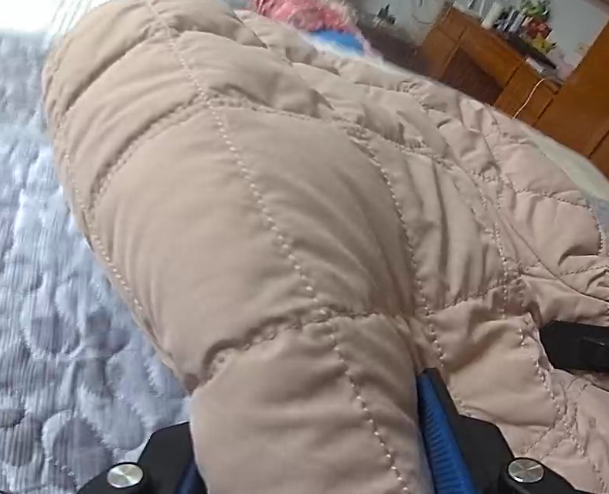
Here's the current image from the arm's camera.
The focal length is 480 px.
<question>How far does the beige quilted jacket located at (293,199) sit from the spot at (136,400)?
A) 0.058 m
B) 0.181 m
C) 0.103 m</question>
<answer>C)</answer>
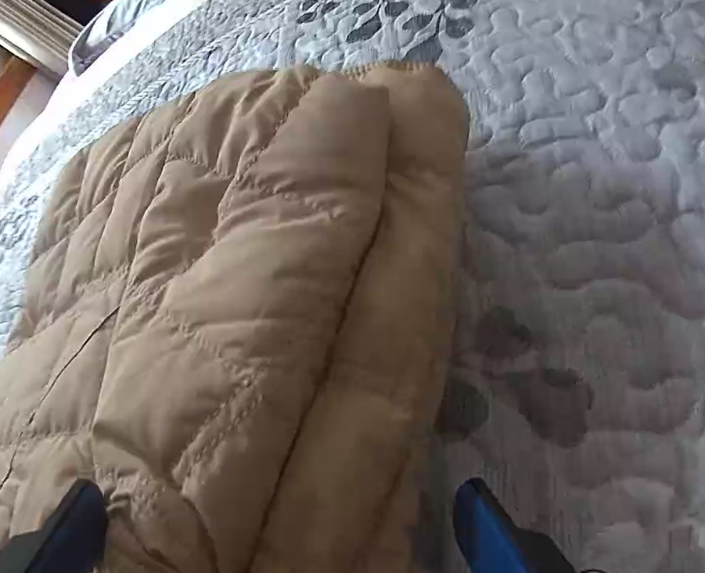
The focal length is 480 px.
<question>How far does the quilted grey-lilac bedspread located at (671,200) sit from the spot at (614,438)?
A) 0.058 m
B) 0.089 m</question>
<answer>B)</answer>
